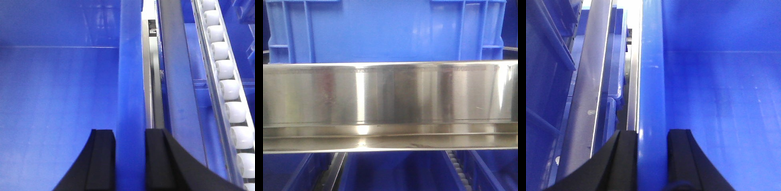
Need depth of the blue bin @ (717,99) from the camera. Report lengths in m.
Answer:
0.291 metres
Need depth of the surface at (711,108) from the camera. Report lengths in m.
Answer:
0.285 metres
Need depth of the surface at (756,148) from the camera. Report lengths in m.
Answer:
0.262 metres
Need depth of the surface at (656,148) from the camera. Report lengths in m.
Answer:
0.096 metres
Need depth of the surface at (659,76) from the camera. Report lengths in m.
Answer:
0.124 metres
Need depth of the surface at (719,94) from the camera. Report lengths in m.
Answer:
0.295 metres
